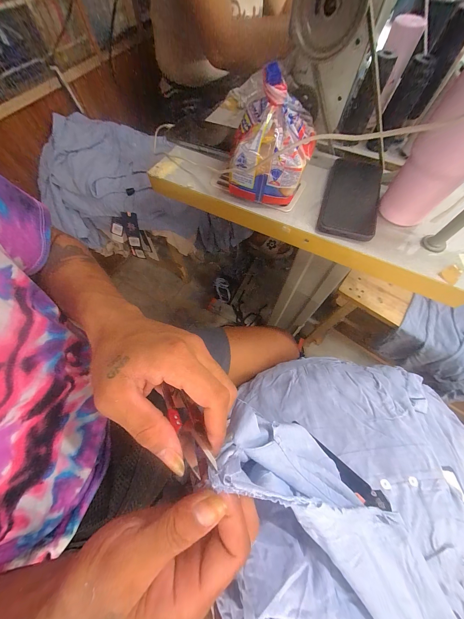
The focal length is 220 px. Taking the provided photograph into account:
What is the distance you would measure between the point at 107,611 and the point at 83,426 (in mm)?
191

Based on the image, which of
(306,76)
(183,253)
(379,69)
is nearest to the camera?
(379,69)

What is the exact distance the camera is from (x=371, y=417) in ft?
1.15

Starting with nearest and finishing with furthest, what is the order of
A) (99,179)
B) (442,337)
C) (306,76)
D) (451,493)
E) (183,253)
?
(451,493), (306,76), (442,337), (99,179), (183,253)

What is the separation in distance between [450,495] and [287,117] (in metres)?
0.55

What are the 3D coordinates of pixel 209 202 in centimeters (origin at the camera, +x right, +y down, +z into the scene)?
(-4.0, -18.5, 37.4)

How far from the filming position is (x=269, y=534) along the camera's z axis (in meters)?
0.24

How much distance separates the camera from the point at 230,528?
13.8 cm

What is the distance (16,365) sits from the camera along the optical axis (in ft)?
0.65

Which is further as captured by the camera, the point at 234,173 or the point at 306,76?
the point at 306,76

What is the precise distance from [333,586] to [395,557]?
8.9 cm

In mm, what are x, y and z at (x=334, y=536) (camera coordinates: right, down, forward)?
(100, 221, 211)

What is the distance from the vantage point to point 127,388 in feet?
0.51

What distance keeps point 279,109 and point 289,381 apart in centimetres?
42.2

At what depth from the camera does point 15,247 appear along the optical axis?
226mm

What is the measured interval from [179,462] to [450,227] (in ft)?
1.36

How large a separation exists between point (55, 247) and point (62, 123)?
63.5cm

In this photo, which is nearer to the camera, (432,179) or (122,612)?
(122,612)

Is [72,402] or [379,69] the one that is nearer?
[72,402]

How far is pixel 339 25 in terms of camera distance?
11.28 inches

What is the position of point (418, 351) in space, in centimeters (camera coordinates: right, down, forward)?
(48.3, 10.9, 56.1)

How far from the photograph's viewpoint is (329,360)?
0.44m

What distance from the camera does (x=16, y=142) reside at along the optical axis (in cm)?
61.3
